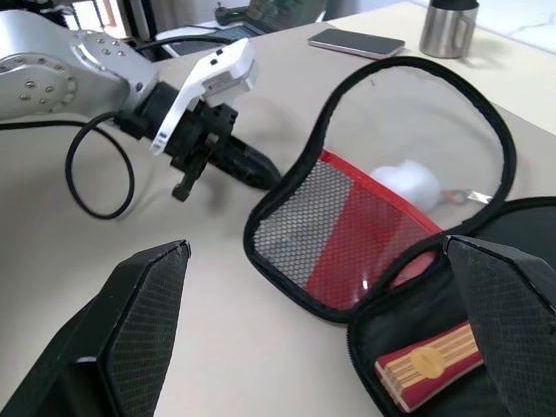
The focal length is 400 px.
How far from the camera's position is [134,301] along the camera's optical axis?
0.070m

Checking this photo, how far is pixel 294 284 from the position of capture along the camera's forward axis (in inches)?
11.81

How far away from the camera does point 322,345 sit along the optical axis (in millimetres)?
268

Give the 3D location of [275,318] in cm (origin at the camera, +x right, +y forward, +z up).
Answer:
(-0.2, 28.6, -8.0)

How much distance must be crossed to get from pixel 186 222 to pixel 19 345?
0.157 m

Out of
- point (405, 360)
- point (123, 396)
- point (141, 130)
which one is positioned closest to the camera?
point (123, 396)

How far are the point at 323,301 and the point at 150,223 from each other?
6.83 inches

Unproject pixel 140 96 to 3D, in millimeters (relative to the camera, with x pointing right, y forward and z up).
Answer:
(-113, 325, 92)

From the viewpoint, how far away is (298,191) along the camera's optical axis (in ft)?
1.111

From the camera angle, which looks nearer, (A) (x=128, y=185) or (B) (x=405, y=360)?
(B) (x=405, y=360)

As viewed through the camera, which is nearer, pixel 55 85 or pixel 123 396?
pixel 123 396

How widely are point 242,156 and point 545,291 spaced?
1.036 feet

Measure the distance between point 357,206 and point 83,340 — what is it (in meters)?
0.278

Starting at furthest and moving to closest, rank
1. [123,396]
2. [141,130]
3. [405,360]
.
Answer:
[141,130] > [405,360] > [123,396]

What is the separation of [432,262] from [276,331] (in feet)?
0.412

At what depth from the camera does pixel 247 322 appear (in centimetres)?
28.5

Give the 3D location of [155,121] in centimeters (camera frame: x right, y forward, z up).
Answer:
(-10.3, 33.2, 7.3)

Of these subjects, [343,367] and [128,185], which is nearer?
[343,367]

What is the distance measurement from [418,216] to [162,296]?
26.5cm

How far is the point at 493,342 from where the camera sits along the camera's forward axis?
0.273 ft

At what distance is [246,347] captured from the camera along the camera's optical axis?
271mm

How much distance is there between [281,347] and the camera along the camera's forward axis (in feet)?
0.883

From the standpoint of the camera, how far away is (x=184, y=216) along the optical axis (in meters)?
0.363
